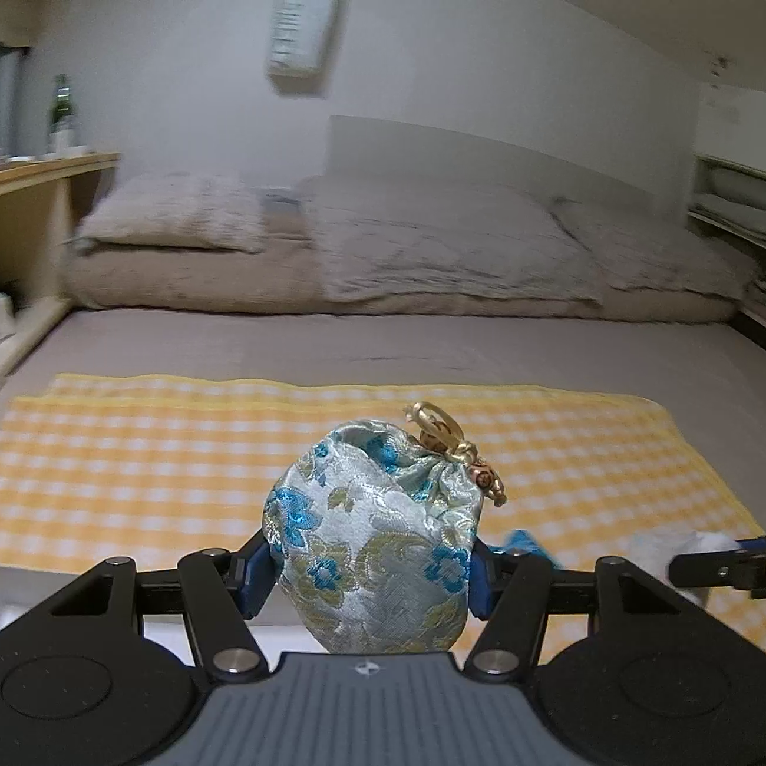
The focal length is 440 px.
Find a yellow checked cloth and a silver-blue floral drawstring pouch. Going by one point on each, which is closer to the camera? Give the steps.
Yellow checked cloth: at (132, 472), depth ≈ 41.1 cm
Silver-blue floral drawstring pouch: at (376, 531), depth ≈ 11.2 cm
Depths: 11.2 < 41.1
Closer to the camera: silver-blue floral drawstring pouch
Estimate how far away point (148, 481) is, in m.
0.41
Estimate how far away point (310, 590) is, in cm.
11.7
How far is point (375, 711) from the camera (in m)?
0.05
